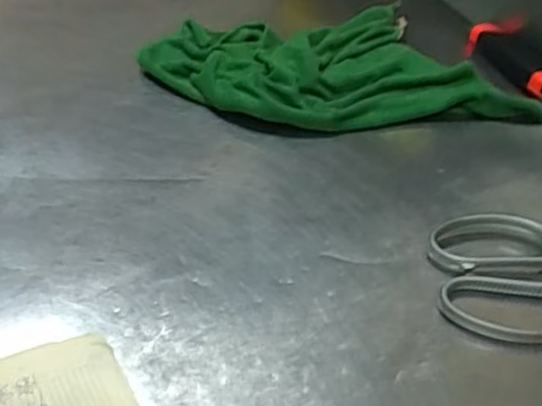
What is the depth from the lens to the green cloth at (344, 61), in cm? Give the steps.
Edges: (139, 53), (541, 117)
Physical size parallel to the image plane ~ 37.5 cm
Size in the image = sqrt((541 - 139)**2 + (117 - 53)**2) = 407 px
Focal length ~ 620 px
Depth = focal length * physical size / size in the image = 620 * 37.5 / 407 = 57.1 cm
